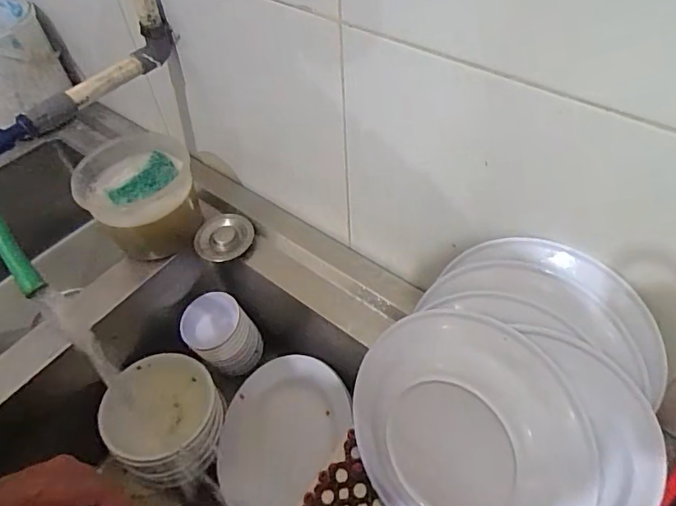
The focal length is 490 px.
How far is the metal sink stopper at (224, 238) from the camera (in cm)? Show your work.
Edge pixels: (194, 239), (255, 239)
Real span ≈ 9.1 cm
Apparent span = 255 - 194 = 61 px
Distance = focal length * real span / apparent span = 490 * 9.1 / 61 = 73.1 cm
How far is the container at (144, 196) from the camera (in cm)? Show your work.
Edge pixels: (73, 197), (198, 197)
Real span ≈ 18.2 cm
Apparent span = 198 - 73 = 125 px
Distance = focal length * real span / apparent span = 490 * 18.2 / 125 = 71.3 cm
